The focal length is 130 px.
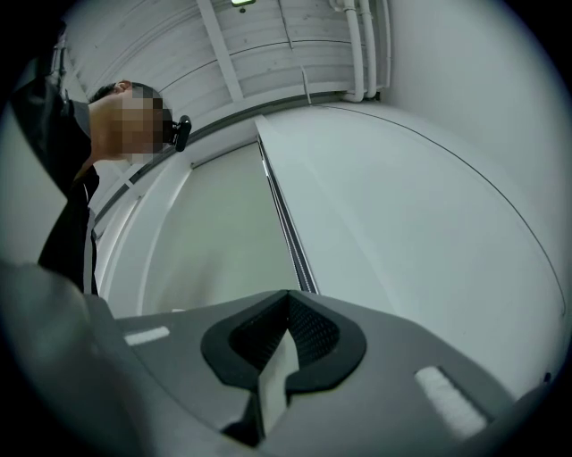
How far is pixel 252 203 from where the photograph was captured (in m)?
0.683

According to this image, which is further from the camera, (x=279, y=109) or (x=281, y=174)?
(x=279, y=109)

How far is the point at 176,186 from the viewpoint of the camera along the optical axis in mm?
867

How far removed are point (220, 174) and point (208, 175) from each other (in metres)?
0.133

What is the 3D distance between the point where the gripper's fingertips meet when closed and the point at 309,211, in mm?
207

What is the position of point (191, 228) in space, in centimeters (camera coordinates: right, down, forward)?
(-55.4, 0.6, 67.1)

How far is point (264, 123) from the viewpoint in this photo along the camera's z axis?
80.2 centimetres

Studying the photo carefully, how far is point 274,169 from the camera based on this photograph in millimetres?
401

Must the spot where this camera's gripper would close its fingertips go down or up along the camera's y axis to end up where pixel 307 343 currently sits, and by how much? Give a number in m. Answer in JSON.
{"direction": "down", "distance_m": 0.027}

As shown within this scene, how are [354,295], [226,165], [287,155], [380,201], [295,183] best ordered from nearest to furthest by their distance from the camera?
[354,295] < [380,201] < [295,183] < [287,155] < [226,165]

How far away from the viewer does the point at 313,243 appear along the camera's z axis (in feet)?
0.800

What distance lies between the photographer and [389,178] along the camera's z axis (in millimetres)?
301

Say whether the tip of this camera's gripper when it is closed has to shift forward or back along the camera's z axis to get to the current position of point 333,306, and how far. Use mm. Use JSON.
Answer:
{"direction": "back", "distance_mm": 31}

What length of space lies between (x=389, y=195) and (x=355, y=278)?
0.219 m

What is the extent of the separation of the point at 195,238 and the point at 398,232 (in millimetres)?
811

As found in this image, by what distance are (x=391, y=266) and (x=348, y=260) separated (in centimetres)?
8.0

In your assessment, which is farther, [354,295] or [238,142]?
[238,142]

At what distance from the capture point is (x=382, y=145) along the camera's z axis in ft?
1.327

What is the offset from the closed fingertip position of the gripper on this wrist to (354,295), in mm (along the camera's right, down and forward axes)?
(104, 50, 72)

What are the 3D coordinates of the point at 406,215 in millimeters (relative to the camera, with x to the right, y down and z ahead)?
(251, -25, 238)

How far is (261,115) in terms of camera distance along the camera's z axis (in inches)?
41.19

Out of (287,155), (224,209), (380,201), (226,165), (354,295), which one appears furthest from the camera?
(226,165)

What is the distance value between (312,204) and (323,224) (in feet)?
0.190

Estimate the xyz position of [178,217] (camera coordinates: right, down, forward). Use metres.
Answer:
(-0.739, -0.064, 0.752)

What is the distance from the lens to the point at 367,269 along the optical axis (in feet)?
0.647

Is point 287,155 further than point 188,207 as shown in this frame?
No

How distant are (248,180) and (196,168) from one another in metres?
0.768
